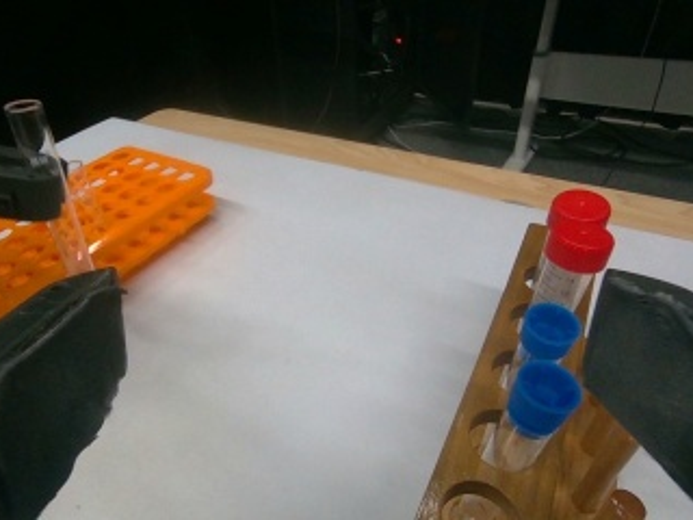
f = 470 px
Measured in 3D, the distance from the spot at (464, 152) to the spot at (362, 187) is one hundred fifty centimetres.
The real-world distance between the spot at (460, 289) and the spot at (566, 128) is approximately one hundred eighty-six centimetres.
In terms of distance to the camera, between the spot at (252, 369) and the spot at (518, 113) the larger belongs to the spot at (518, 113).
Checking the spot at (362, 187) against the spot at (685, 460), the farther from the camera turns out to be the spot at (362, 187).
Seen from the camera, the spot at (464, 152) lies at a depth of one hundred eighty-five centimetres.
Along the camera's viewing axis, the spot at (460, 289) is thirty-five centimetres out.
